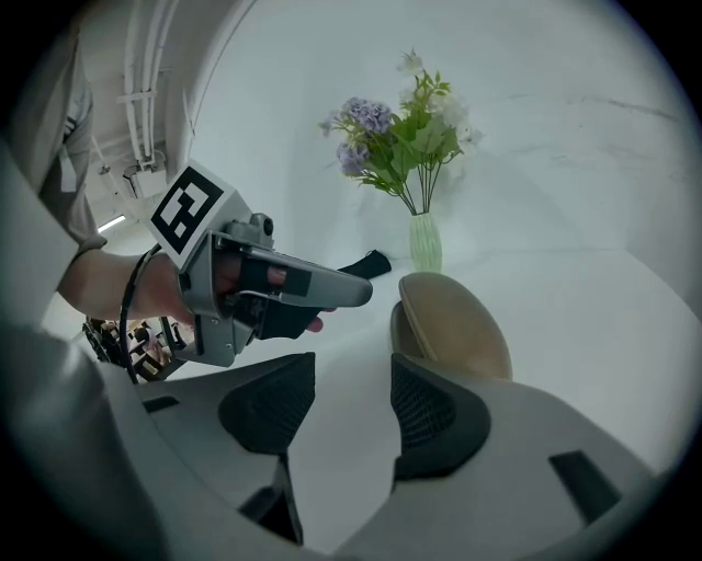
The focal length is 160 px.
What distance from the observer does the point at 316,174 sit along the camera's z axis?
1.476 feet

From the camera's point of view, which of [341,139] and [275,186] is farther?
[275,186]

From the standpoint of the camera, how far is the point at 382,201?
391mm

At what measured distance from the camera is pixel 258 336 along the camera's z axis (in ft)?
0.427

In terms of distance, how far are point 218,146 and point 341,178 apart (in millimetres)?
932

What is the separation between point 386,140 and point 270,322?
0.838 ft

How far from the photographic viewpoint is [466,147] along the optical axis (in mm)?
235

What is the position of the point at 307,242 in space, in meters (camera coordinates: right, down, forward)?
(-0.169, -0.130, 0.609)

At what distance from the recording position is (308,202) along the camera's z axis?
1.695 ft

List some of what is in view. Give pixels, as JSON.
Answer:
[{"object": "case", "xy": [454, 319]}]

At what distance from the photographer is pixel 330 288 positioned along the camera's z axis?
121mm

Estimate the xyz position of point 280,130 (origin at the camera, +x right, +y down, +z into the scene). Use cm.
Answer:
(-24.6, -49.9, 43.0)

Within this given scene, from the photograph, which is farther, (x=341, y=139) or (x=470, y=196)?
(x=341, y=139)

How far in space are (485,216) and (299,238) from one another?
0.590 metres

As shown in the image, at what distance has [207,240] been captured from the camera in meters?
0.081

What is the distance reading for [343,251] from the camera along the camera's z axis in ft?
1.744

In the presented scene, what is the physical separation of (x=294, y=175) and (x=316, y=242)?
0.246 metres

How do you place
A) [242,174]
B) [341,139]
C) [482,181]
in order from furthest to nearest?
[242,174] > [341,139] > [482,181]
